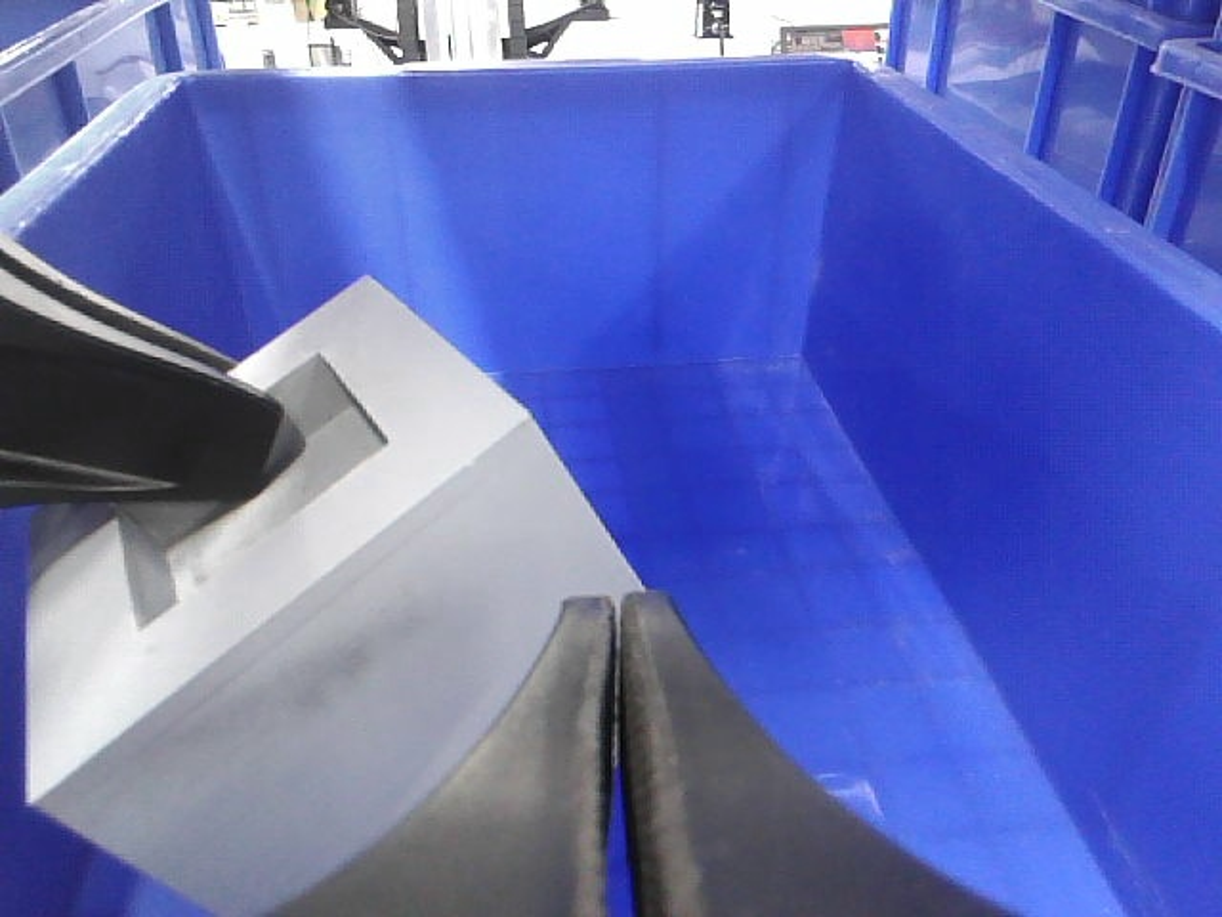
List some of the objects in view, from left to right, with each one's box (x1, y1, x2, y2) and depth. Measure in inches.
1. blue plastic bin: [0, 59, 1222, 917]; 16.3 in
2. blue plastic bin: [892, 0, 1218, 222]; 24.3 in
3. blue plastic bin: [1148, 19, 1222, 271]; 19.4 in

